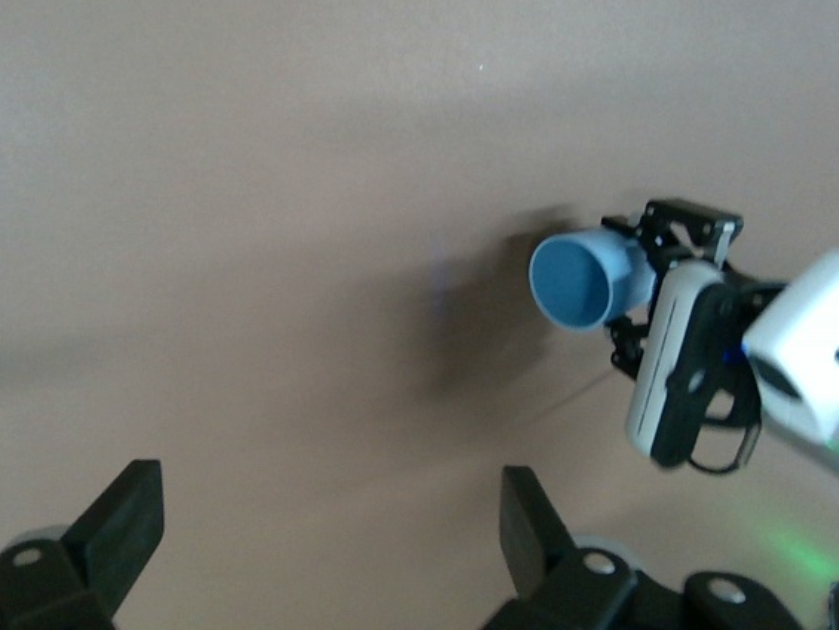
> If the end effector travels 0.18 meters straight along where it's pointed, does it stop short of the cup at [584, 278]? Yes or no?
yes
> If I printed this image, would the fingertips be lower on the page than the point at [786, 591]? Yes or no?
no
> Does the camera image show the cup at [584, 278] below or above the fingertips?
above
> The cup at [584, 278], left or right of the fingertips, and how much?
right by 15.9 centimeters
